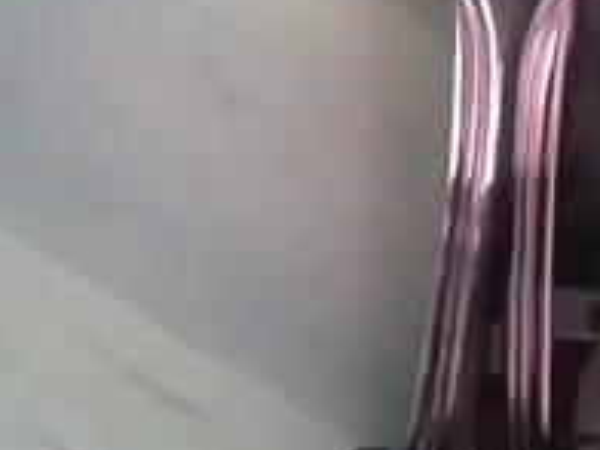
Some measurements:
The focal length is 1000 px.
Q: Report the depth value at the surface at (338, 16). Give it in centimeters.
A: 9.5 cm
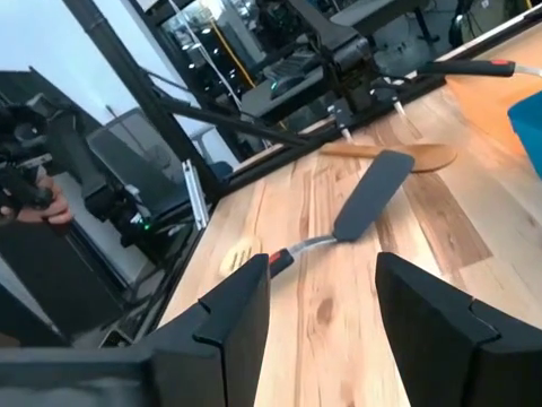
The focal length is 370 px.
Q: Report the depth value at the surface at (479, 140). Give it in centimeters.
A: 43.8 cm
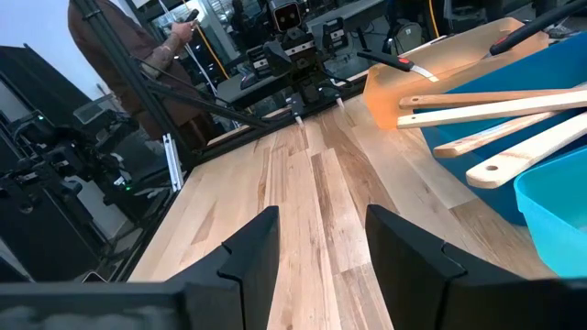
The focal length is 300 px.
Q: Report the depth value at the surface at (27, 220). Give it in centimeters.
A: 244.9 cm
